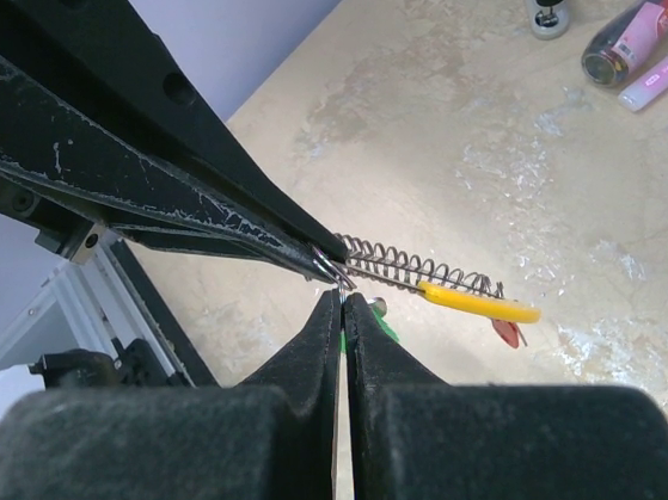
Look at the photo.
the point at (594, 181) z-depth: 41.1 cm
Euclidean the point at (546, 85)–the point at (594, 181): 12.0 cm
the point at (546, 85) depth: 46.6 cm
measured depth of the point at (251, 48): 62.9 cm
